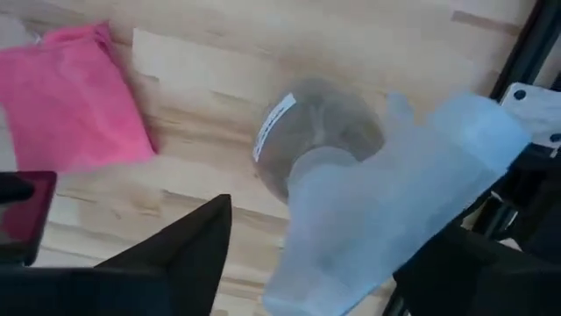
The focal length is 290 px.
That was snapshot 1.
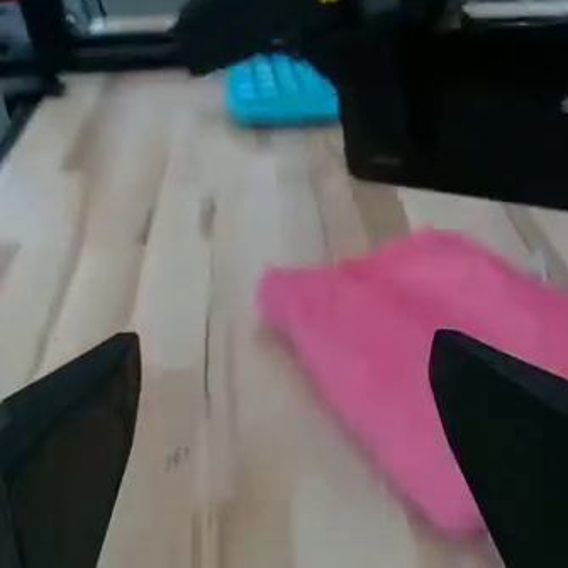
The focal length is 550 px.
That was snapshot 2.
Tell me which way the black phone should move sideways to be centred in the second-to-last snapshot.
right
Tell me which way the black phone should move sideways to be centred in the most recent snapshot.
left
